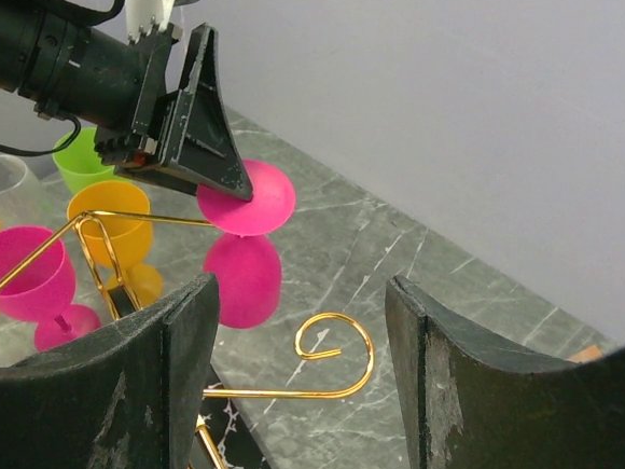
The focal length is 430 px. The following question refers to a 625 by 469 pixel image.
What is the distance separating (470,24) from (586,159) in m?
0.219

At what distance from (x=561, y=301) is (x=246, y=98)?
26.06 inches

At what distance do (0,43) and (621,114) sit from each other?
56.4cm

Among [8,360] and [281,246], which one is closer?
[8,360]

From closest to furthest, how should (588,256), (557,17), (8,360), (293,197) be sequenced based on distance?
1. (293,197)
2. (557,17)
3. (8,360)
4. (588,256)

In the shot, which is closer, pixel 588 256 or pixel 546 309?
pixel 588 256

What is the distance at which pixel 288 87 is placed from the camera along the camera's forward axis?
73.6 centimetres

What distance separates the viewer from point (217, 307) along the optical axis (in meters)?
0.149

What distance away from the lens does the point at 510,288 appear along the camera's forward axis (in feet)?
2.255

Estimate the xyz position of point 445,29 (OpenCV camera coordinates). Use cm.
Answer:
(16.6, -25.6, 52.1)

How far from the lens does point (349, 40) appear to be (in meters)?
0.610

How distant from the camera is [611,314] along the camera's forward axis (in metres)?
0.632

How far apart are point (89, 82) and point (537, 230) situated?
600mm

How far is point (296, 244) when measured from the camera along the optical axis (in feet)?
2.220

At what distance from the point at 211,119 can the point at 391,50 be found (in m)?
0.381

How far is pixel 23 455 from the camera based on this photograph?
5.9 centimetres

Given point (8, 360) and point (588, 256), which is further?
point (588, 256)

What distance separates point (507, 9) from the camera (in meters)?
0.467

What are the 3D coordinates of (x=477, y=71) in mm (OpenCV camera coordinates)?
(210, -207, 530)

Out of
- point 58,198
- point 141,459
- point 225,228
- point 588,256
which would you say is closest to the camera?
point 141,459

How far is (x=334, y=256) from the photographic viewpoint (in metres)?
0.674

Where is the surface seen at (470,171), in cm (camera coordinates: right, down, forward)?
(23.5, -9.3, 62.7)

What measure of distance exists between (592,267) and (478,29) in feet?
1.228
